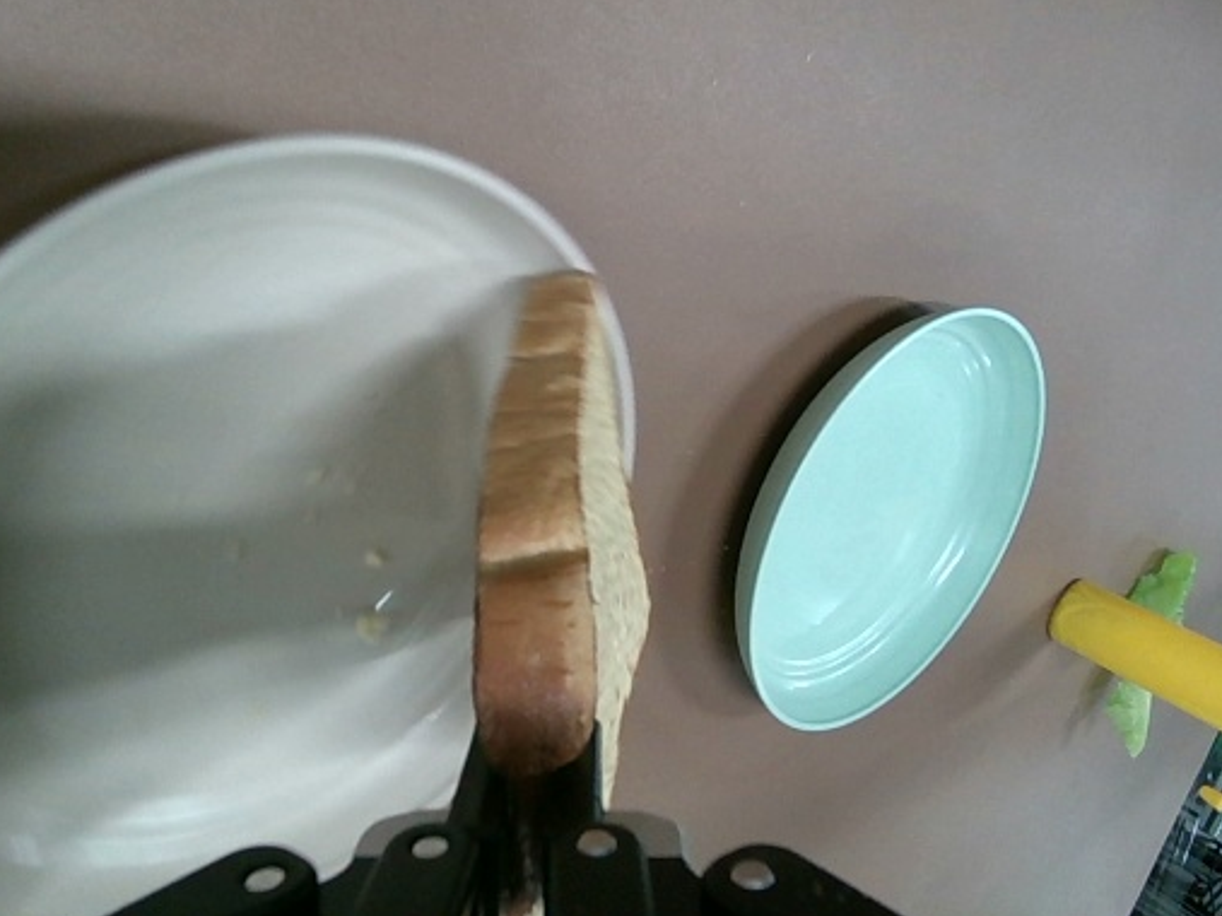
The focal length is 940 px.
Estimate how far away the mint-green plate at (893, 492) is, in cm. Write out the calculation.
True span ~ 19.4 cm
Edges: (783, 718), (988, 309)
Apparent span = sqrt((988 - 783)**2 + (718 - 309)**2) = 457 px
Distance from the camera = focal length * true span / apparent span = 940 * 19.4 / 457 = 39.9 cm
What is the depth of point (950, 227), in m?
0.39
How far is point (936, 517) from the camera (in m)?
0.46
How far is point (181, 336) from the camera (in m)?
0.20
